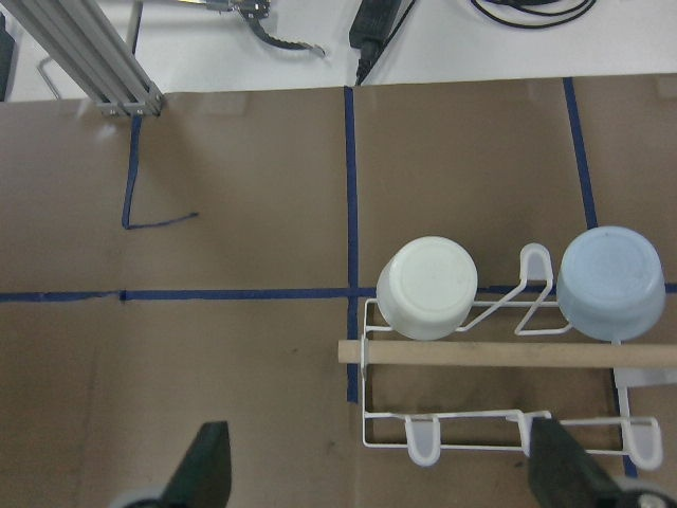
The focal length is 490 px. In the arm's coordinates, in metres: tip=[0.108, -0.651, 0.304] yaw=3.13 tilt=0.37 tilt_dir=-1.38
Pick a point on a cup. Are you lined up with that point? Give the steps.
Cup: pixel (426, 288)
Spot straight below the gripper: (381, 405)
Gap right in the image ≈ 0.035 m
Gap up in the image ≈ 0.082 m
Image right, in the arm's axes = (cos(yaw), sin(yaw)) = (cos(3.13), sin(3.13)) = (-1.000, 0.012)
Image up, in the arm's axes = (-sin(yaw), cos(yaw)) = (-0.012, -1.000)
Move = gap right × image right + gap up × image up = 0.035 × (-1.000, 0.012) + 0.082 × (-0.012, -1.000) = (-0.036, -0.082) m
Target = tip + move = (0.108, -0.651) + (-0.036, -0.082) = (0.072, -0.733) m
Distance to move = √((-0.036)² + (-0.082)²) = 0.090 m
Lined up (within 0.02 m)? 0.090 ≥ 0.02, so no
